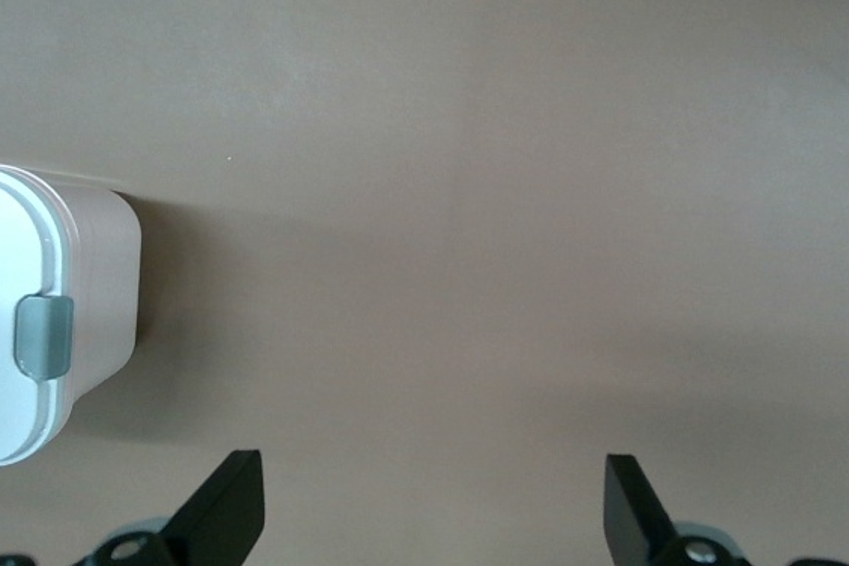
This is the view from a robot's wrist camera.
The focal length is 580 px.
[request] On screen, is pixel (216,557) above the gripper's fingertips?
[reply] no
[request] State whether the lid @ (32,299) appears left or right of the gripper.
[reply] left
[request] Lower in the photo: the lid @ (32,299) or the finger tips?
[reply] the finger tips
